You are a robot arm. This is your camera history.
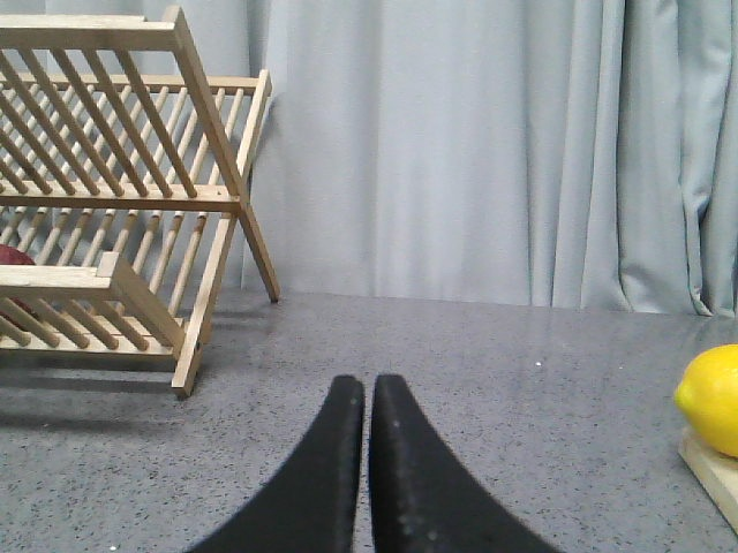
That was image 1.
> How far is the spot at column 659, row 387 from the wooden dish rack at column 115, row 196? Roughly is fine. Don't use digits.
four hundred ninety millimetres
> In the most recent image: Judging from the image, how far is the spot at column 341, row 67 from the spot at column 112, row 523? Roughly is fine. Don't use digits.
five hundred thirty-five millimetres
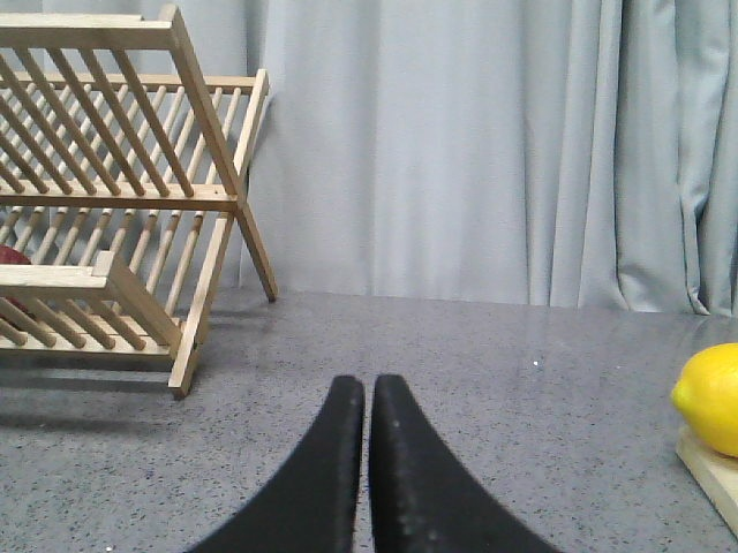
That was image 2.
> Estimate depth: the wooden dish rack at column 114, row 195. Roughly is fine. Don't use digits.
five hundred eight millimetres
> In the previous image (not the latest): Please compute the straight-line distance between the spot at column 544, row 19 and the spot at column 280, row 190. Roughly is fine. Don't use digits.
three hundred seventy millimetres
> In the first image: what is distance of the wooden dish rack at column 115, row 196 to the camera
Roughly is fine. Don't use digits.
five hundred nine millimetres
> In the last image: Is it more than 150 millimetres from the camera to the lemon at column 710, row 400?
yes
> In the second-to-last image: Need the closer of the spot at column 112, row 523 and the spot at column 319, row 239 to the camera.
the spot at column 112, row 523
